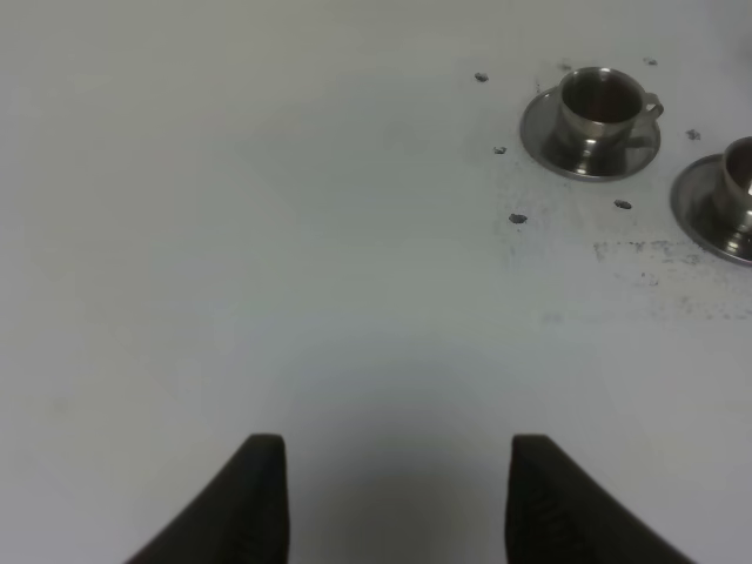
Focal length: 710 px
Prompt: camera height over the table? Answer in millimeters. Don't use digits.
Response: Three hundred sixty-nine millimetres

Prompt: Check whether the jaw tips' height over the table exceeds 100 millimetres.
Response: Yes

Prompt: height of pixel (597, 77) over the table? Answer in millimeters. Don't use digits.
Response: Forty-two millimetres

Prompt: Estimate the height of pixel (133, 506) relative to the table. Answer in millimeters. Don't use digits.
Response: Zero millimetres

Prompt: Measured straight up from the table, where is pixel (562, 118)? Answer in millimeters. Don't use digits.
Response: Thirty-one millimetres

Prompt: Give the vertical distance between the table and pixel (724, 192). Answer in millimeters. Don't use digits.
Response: Twenty-eight millimetres

